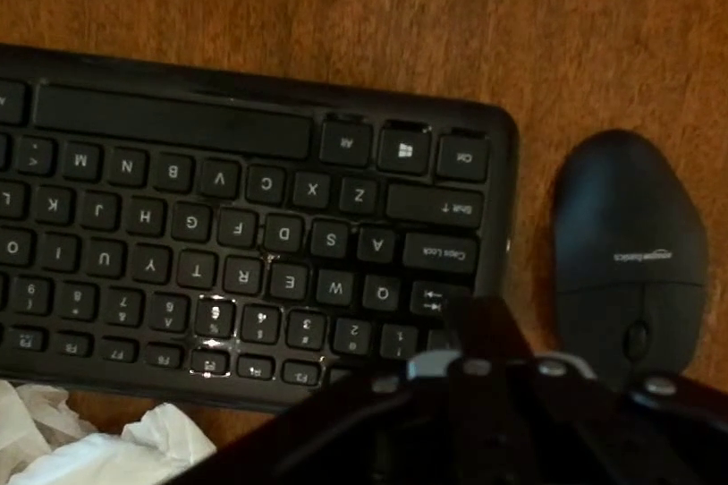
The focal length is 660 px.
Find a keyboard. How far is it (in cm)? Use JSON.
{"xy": [80, 222], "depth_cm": 26.6}
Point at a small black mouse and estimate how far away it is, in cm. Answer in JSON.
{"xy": [629, 228], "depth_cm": 25.5}
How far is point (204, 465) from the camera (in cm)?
9.8
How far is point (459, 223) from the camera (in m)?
0.263
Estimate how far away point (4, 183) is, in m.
0.266
